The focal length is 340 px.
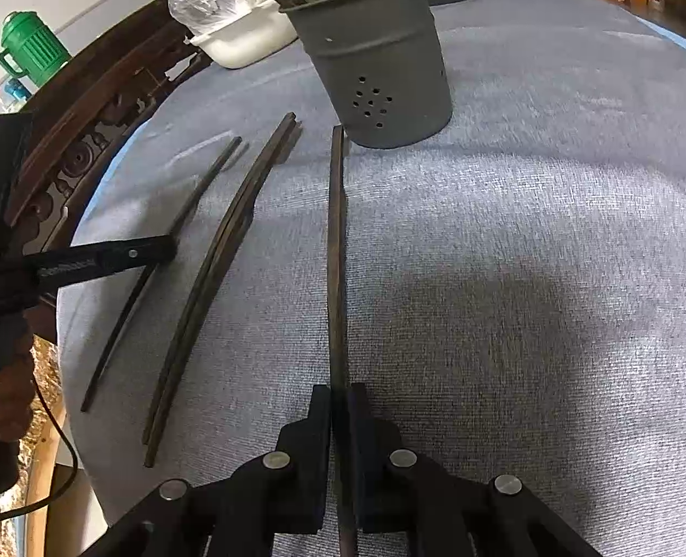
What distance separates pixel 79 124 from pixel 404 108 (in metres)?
0.522

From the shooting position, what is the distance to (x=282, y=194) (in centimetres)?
19.2

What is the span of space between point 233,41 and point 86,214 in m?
0.312

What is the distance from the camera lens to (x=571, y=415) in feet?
0.293

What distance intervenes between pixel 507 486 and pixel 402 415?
0.175ft

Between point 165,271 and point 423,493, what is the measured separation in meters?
0.201

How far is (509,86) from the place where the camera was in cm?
19.0

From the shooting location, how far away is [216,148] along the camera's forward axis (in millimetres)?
264

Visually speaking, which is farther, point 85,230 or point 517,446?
point 85,230

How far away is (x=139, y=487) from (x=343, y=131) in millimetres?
242

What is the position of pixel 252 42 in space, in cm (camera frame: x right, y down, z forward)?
(-12.0, -32.5, 36.5)

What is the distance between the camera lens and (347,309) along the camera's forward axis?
14.1 cm

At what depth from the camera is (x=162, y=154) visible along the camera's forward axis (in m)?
0.326

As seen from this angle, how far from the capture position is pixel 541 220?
13.1 centimetres

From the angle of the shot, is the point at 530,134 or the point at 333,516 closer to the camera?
the point at 333,516

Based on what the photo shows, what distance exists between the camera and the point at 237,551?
4.5 cm

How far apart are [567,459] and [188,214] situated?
0.260 m

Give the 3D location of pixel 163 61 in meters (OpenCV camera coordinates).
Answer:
(-0.335, -0.426, 0.479)

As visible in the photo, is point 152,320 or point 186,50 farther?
point 186,50

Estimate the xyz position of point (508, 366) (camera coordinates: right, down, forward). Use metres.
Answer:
(0.059, 0.030, 0.107)

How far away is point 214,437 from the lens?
129mm

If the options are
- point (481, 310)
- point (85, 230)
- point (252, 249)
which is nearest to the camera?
point (481, 310)

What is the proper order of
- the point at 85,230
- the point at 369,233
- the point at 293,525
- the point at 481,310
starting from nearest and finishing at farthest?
the point at 293,525 < the point at 481,310 < the point at 369,233 < the point at 85,230
